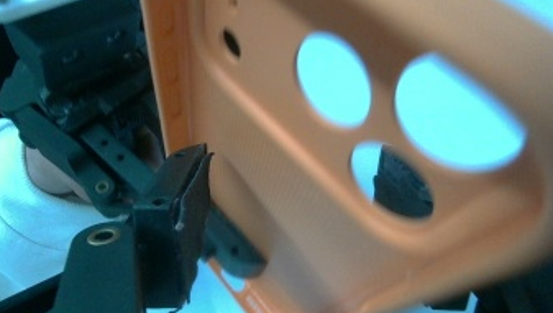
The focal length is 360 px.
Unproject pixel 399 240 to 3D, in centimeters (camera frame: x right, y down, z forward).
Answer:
(2.5, 1.7, 7.5)

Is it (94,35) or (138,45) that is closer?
(94,35)

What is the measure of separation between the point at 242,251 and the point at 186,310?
0.146 m

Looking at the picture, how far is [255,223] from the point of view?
130 mm

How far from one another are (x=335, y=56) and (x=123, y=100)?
0.318 metres

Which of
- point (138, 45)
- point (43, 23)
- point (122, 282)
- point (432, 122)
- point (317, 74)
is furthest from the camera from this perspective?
point (317, 74)

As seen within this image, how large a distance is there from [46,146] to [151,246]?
0.327 feet

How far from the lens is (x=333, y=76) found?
39.7 centimetres

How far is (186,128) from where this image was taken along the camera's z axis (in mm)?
129

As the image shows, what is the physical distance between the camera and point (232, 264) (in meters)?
0.140

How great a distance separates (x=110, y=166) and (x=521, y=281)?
137 millimetres

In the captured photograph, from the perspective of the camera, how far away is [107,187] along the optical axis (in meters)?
0.140

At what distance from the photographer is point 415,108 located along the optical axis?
1.061 ft

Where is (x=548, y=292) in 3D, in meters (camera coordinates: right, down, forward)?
(0.046, 0.023, 0.063)

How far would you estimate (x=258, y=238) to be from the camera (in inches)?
5.27

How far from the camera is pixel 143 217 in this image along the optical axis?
7.2 cm

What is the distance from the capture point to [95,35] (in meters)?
0.139

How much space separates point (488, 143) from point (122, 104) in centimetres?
25.7

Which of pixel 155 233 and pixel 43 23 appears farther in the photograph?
pixel 43 23

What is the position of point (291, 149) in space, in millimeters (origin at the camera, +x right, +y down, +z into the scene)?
(3, -2, 86)

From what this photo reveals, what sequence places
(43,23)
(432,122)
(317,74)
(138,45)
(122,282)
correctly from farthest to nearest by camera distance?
(317,74) → (432,122) → (138,45) → (43,23) → (122,282)

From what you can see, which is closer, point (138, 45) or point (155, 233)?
point (155, 233)
